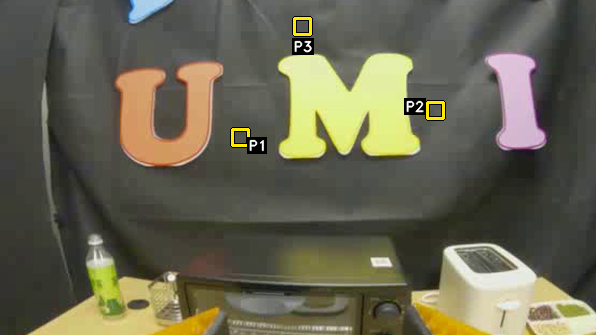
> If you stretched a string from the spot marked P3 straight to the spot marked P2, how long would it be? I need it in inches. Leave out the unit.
17.0
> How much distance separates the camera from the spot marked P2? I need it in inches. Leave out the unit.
33.0
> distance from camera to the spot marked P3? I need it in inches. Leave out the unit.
34.7
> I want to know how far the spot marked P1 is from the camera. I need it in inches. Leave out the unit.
34.3
